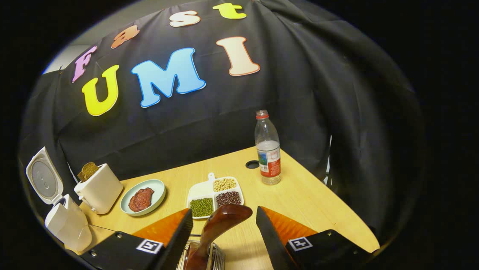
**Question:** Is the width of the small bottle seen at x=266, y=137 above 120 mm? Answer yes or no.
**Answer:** no

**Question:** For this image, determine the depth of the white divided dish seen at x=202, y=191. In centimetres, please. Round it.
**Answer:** approximately 39 cm

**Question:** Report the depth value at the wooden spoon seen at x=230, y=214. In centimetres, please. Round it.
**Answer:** approximately 10 cm

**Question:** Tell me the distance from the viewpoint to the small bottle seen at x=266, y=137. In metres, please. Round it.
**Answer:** approximately 0.31 m

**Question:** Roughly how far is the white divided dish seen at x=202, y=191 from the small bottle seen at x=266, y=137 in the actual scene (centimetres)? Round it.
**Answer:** approximately 25 cm

